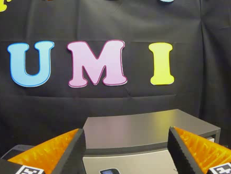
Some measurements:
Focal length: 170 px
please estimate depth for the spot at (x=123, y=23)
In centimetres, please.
103.7 centimetres.
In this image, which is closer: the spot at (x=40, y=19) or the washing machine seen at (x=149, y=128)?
The washing machine seen at (x=149, y=128).
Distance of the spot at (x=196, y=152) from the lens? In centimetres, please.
10.5 centimetres.
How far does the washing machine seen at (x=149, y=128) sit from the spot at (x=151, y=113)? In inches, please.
7.8 inches.
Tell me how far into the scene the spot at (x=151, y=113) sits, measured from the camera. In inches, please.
27.0 inches.
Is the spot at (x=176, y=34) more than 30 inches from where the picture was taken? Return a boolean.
True
